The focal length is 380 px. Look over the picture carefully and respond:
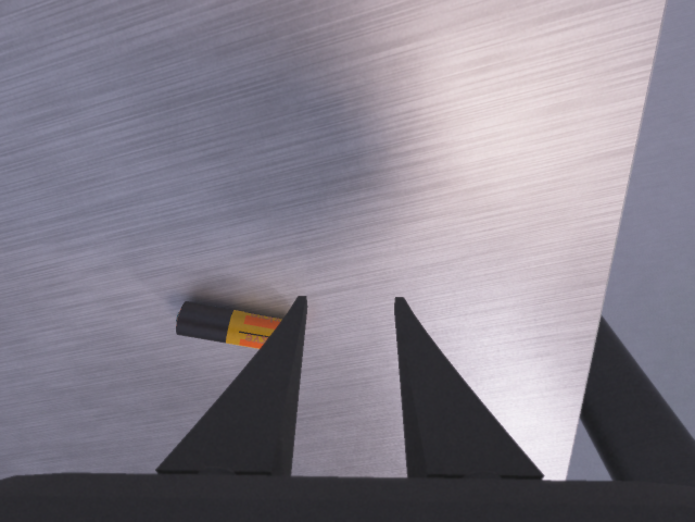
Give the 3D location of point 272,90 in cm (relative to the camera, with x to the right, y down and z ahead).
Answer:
(-2.2, -5.0, 11.2)

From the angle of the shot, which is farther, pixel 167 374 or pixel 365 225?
pixel 167 374

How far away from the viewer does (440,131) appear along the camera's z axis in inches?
4.71

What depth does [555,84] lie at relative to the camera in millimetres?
112

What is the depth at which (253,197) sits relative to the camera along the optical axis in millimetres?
133

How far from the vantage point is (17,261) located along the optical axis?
15.0cm

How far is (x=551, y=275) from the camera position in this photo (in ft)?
0.51

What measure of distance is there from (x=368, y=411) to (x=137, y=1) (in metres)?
0.20

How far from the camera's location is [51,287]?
158 millimetres

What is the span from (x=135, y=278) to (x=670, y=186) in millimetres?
1401

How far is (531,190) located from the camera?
0.435ft

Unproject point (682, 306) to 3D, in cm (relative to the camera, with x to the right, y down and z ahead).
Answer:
(122.1, 16.4, 138.7)

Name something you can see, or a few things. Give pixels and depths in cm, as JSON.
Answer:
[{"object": "battery", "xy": [224, 325], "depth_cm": 15.5}]

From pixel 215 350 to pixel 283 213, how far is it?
0.09m

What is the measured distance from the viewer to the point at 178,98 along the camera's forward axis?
0.11 metres

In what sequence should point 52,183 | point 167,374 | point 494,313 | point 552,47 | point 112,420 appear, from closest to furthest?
point 552,47
point 52,183
point 494,313
point 167,374
point 112,420

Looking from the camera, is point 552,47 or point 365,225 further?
point 365,225

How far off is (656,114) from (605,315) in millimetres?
747
